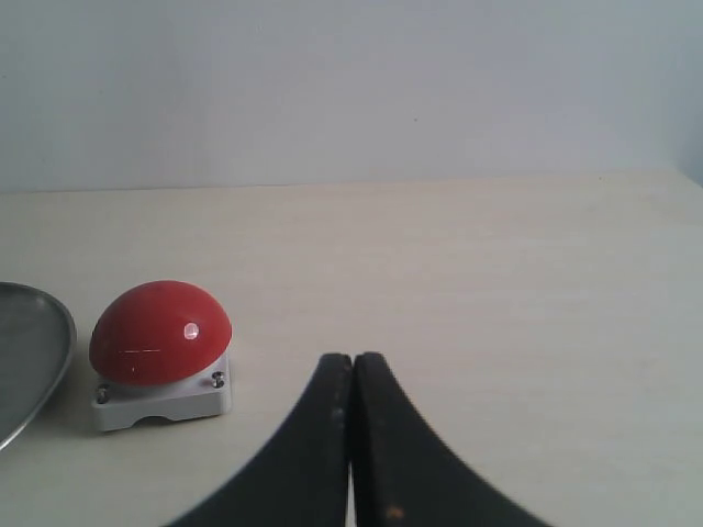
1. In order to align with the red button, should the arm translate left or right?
left
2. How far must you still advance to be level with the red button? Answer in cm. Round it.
20cm
